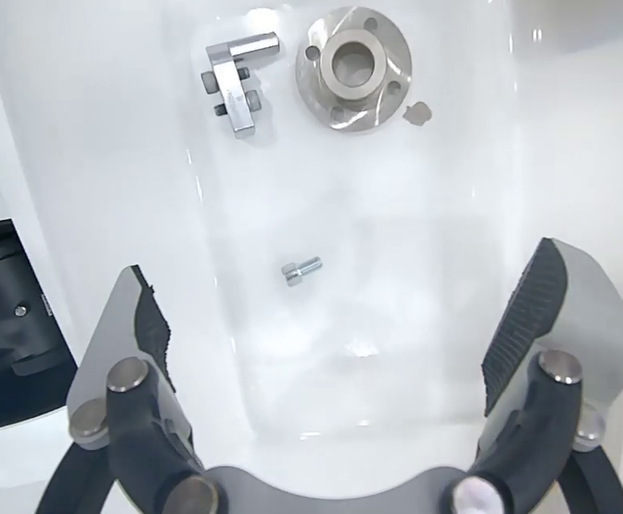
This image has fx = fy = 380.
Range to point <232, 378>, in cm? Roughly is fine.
26

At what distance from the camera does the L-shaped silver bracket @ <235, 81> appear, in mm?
188

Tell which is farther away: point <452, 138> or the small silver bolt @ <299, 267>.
small silver bolt @ <299, 267>

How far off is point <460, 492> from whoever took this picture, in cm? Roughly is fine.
6

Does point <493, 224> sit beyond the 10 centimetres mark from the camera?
Yes

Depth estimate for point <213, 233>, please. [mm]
225

